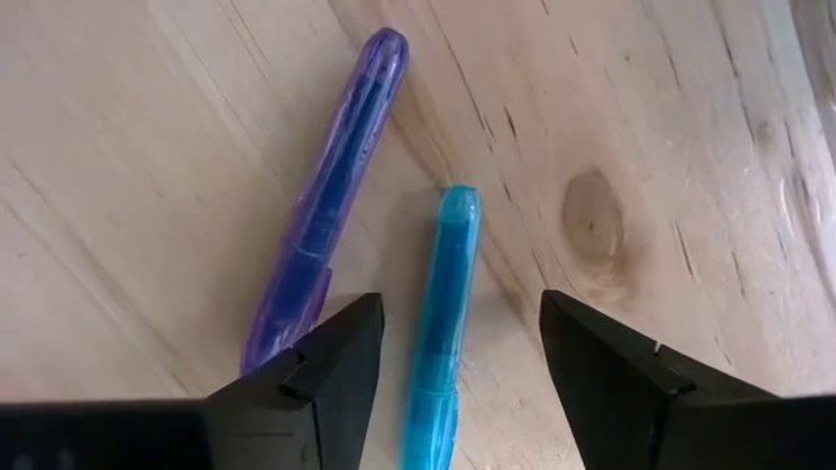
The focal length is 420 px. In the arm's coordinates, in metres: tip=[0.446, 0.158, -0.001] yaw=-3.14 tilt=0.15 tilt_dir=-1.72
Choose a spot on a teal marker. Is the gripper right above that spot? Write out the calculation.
Teal marker: pixel (439, 313)
Spot straight below the gripper: (466, 305)
Offset right in the picture: about -0.007 m
Offset up in the picture: about -0.001 m
Picture right, in the arm's axes = (cos(yaw), sin(yaw)) = (cos(-3.14), sin(-3.14)) = (-1.000, -0.002)
Picture up, in the arm's axes = (-sin(yaw), cos(yaw)) = (0.002, -1.000)
Move = offset right * picture right + offset up * picture up = -0.007 * (-1.000, -0.002) + (-0.001) * (0.002, -1.000) = (0.007, 0.001) m
Target = tip + move = (0.446, 0.158) + (0.007, 0.001) = (0.453, 0.159) m
Length of the move = sqrt(0.007^2 + 0.001^2) = 0.007 m
Lined up (within 0.02 m)? 0.007 < 0.02, so yes
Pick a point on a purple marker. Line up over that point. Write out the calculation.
Purple marker: pixel (324, 203)
Spot straight below the gripper: (466, 305)
Offset right in the picture: about -0.034 m
Offset up in the picture: about 0.027 m
Picture right, in the arm's axes = (cos(yaw), sin(yaw)) = (cos(-3.14), sin(-3.14)) = (-1.000, -0.002)
Picture up, in the arm's axes = (-sin(yaw), cos(yaw)) = (0.002, -1.000)
Move = offset right * picture right + offset up * picture up = -0.034 * (-1.000, -0.002) + 0.027 * (0.002, -1.000) = (0.034, -0.027) m
Target = tip + move = (0.446, 0.158) + (0.034, -0.027) = (0.480, 0.131) m
Length of the move = sqrt(0.034^2 + (-0.027)^2) = 0.043 m
Lined up before moving (within 0.02 m)? 0.043 >= 0.02, so no
